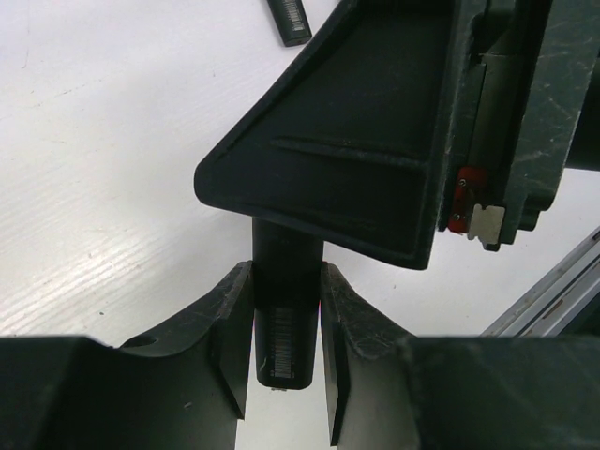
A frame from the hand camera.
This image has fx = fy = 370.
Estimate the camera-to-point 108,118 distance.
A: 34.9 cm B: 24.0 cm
B: 24.0 cm
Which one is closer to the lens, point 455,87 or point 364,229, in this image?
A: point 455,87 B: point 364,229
A: point 455,87
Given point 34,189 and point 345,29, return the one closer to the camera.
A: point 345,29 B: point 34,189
A: point 345,29
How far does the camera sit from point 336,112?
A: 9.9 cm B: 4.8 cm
A: 9.9 cm
